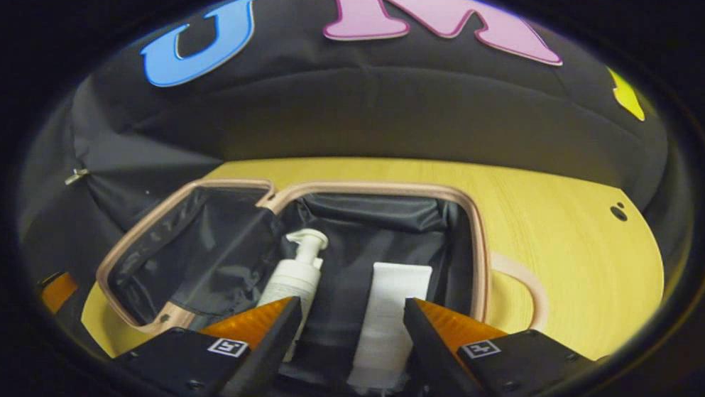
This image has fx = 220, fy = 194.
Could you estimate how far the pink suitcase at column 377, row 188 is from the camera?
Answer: 0.269 m.
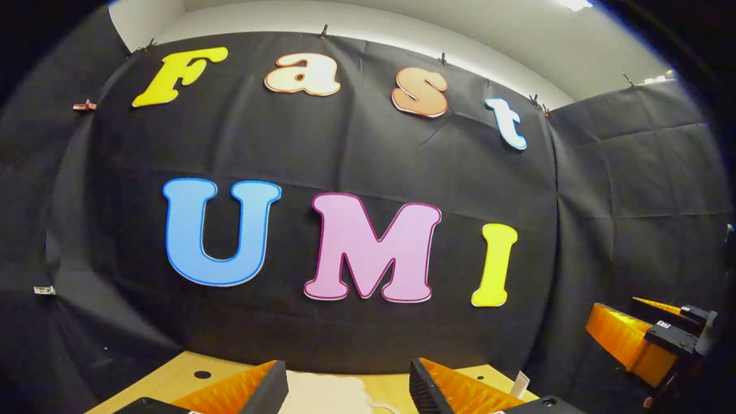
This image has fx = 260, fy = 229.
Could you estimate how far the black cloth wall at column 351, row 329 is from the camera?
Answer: 0.647 m.
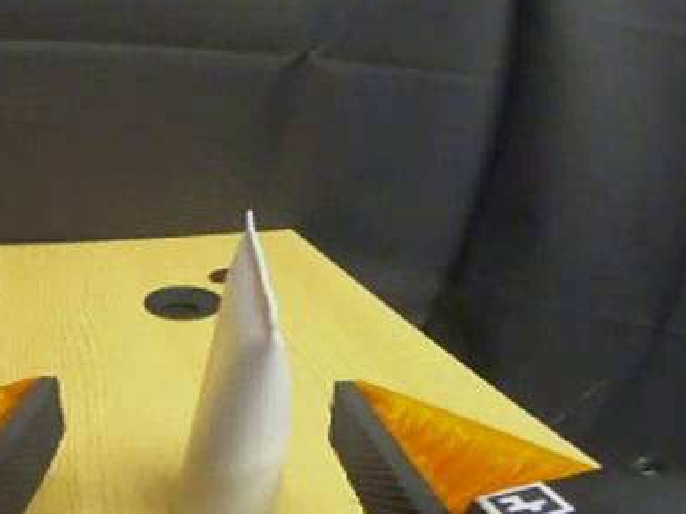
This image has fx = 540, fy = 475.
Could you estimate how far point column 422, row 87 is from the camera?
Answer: 0.588 m.
